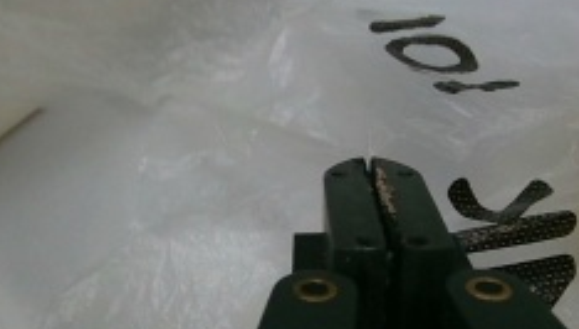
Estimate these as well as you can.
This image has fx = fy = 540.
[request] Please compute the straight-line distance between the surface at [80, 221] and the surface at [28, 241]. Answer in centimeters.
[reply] It comes to 1.7 centimeters.
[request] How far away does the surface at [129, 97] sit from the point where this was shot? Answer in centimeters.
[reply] Somewhere near 22.4 centimeters.
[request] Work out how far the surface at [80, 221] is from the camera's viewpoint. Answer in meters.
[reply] 0.187 meters from the camera.
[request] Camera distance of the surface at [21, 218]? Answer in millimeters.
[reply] Looks like 189 millimeters.
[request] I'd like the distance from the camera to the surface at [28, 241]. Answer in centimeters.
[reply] That's 18.2 centimeters.
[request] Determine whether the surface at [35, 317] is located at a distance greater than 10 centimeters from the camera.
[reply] Yes.
